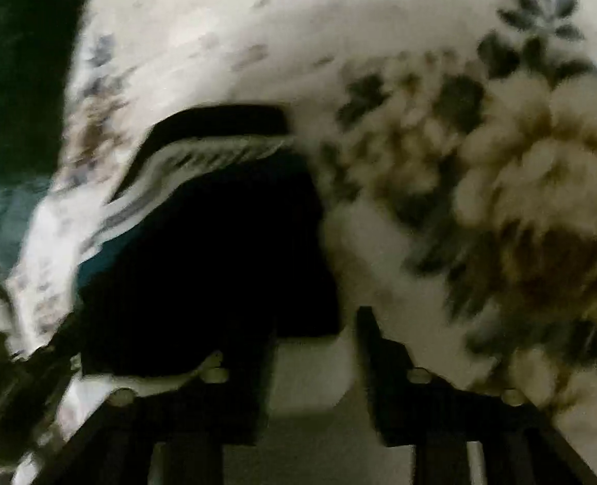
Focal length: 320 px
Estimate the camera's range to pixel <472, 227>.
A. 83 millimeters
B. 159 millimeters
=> A
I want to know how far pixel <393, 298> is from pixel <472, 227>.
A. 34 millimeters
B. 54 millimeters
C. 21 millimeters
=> A
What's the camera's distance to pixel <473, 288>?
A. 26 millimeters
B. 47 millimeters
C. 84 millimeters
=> C
